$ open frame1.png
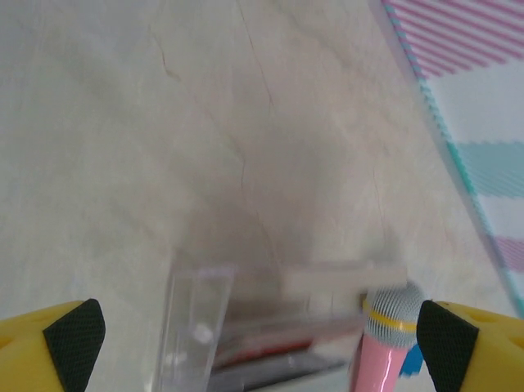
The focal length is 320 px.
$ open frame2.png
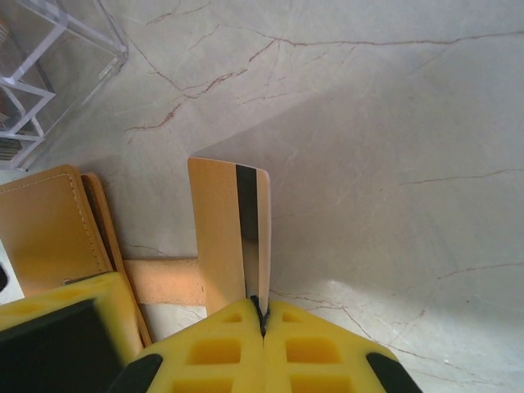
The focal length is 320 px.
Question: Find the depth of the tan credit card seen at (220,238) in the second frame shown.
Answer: 11.1 centimeters

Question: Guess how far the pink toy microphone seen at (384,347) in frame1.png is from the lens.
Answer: 24.6 centimeters

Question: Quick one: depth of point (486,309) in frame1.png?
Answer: 42.7 centimeters

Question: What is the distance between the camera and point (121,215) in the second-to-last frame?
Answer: 16.5 centimeters

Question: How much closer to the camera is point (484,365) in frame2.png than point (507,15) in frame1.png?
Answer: 13.2 centimeters

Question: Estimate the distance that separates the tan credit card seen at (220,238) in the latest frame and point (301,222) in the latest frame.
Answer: 2.8 centimeters

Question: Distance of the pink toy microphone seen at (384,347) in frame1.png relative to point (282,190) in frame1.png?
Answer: 14.8 centimeters

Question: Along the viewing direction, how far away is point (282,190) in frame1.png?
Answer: 21.9 centimeters

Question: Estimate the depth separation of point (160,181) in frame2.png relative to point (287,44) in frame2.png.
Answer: 3.4 centimeters

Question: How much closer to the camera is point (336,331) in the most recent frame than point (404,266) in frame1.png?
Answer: 23.8 centimeters

